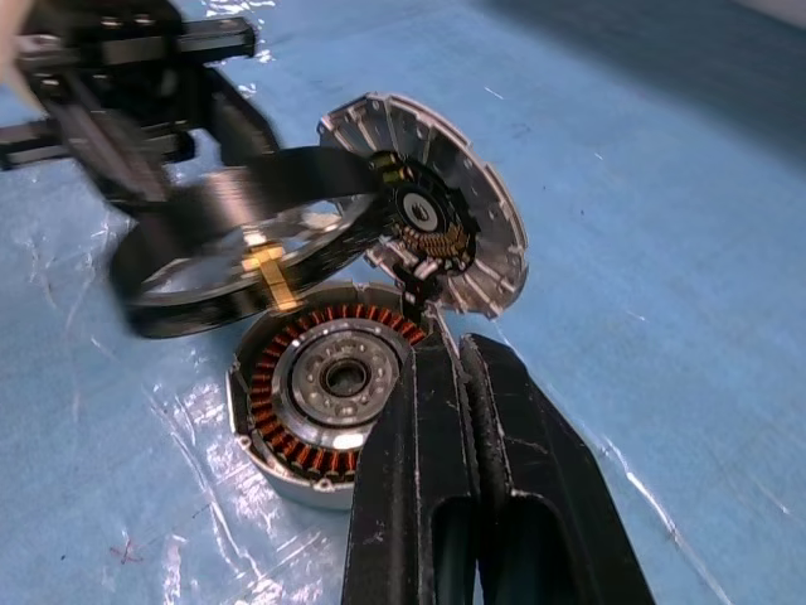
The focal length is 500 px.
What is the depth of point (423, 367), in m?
0.081
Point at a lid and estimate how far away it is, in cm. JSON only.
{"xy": [457, 232], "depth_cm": 17.5}
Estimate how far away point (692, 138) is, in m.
0.350
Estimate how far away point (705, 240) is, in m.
0.286
